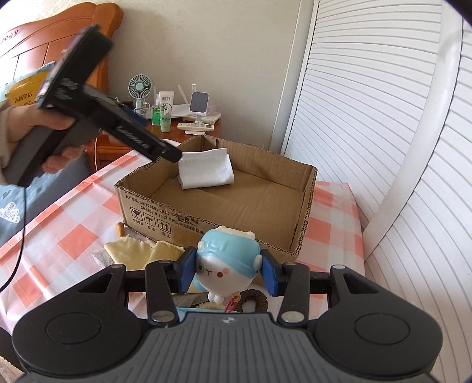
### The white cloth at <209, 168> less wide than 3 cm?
No.

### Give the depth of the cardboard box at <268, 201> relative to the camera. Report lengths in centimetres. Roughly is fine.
About 40 cm.

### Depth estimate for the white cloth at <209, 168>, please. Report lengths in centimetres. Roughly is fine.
About 40 cm.

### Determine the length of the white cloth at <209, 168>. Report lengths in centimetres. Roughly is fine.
About 10 cm.

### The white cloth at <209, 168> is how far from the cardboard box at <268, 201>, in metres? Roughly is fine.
About 0.13 m.

